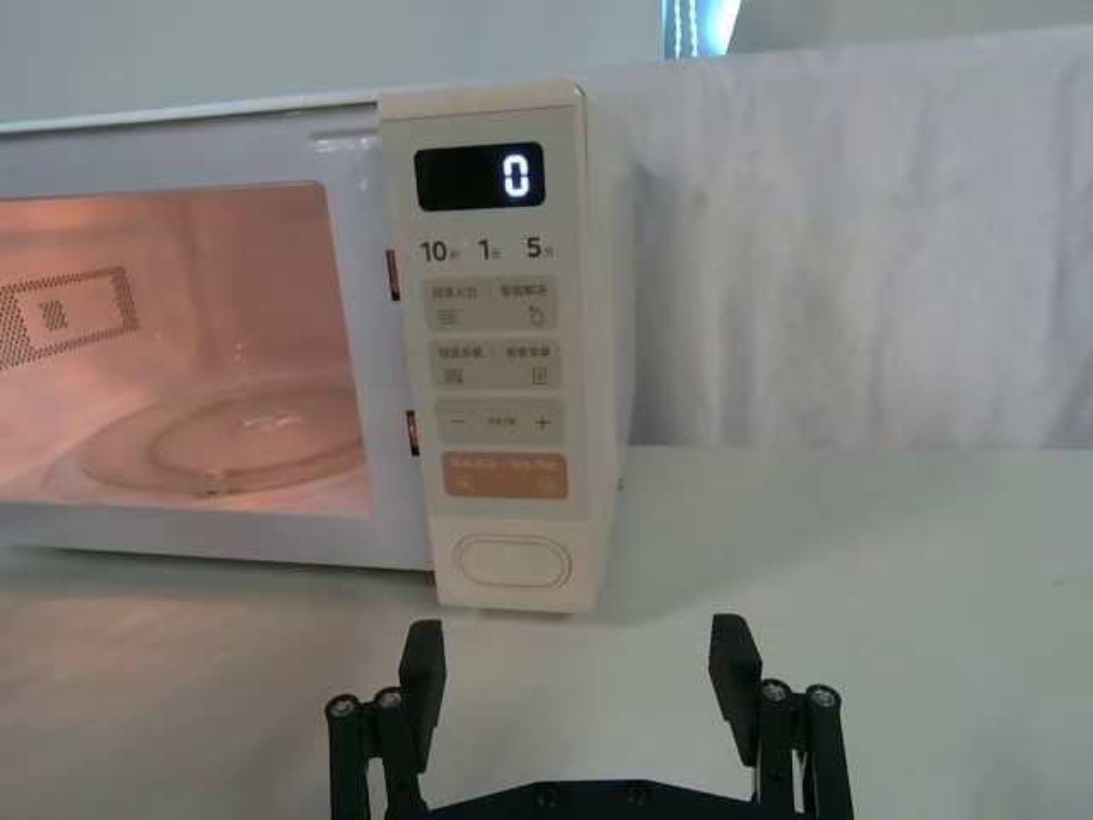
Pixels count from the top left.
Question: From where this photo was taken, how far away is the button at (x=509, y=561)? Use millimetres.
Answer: 324 mm.

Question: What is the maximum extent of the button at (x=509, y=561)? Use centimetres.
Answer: 5.8 cm.

